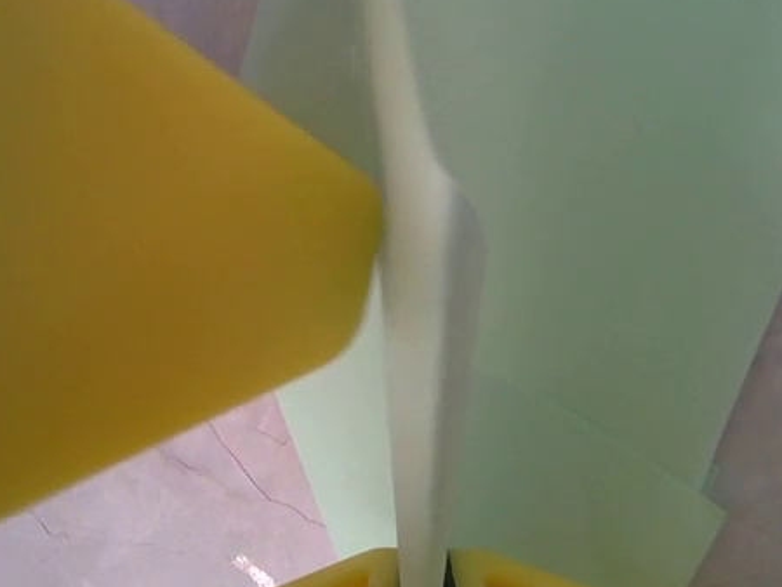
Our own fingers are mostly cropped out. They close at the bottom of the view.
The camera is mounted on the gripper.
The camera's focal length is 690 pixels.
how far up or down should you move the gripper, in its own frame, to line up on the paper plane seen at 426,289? 3.2 cm up
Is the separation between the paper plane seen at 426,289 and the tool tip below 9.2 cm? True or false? true
